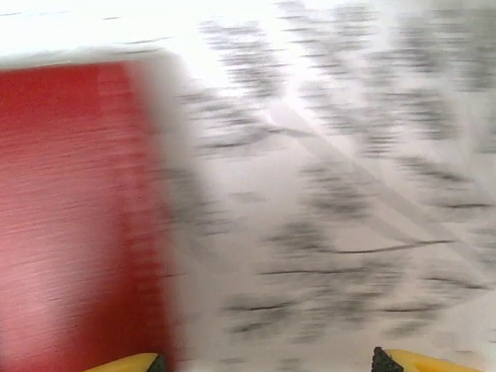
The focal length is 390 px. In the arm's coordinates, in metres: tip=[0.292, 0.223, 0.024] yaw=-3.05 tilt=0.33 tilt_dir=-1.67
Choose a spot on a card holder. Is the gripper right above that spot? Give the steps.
Card holder: pixel (43, 210)
Going straight down, the gripper lands at: (267, 347)
Offset right in the image ≈ -0.049 m
Offset up in the image ≈ 0.040 m
Image right, in the arm's axes = (cos(yaw), sin(yaw)) = (cos(-3.05), sin(-3.05)) = (-0.996, -0.091)
Image up, in the arm's axes = (-sin(yaw), cos(yaw)) = (0.091, -0.996)
Move = offset right · image right + offset up · image up = -0.049 · (-0.996, -0.091) + 0.040 · (0.091, -0.996) = (0.052, -0.035) m
New position = tip + move = (0.292, 0.223) + (0.052, -0.035) = (0.344, 0.188) m
Distance to move = √(0.052² + (-0.035)²) = 0.063 m
Lined up (within 0.02 m)? 0.063 ≥ 0.02, so no
